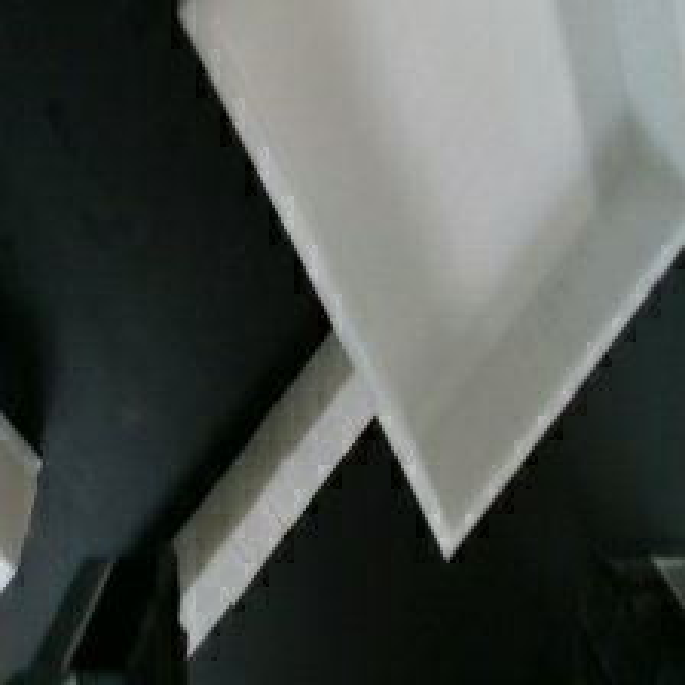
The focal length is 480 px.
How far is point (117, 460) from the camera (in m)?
0.24
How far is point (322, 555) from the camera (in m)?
0.30
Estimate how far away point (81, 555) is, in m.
0.25
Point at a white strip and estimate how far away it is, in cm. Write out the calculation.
Pixel: (276, 490)
Endpoints: (229, 470), (295, 519)
Apparent size = √((295 - 229)² + (519 - 470)²) = 82 px
Actual size ≈ 4.0 cm
Depth = focal length · actual size / apparent size = 480 · 4.0 / 82 = 23.4 cm
